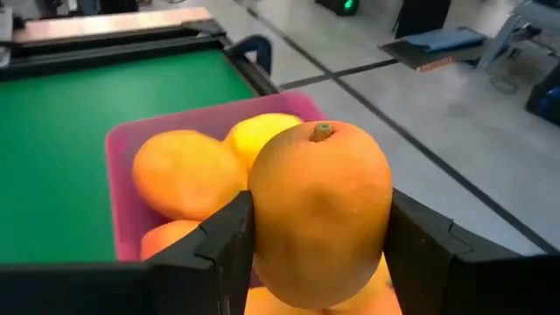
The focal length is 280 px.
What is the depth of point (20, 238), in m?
0.23
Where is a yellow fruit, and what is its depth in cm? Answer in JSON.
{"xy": [249, 135], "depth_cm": 25.7}
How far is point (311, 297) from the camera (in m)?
0.10
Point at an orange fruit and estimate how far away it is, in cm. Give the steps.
Pixel: (189, 174)
Edge pixels: (148, 204), (221, 143)
Apparent size = sqrt((221 - 148)**2 + (204 - 143)**2) = 95 px
Actual size ~ 7.3 cm
Distance from the camera = focal length * actual size / apparent size = 280 * 7.3 / 95 = 21.5 cm
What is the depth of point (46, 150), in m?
0.29
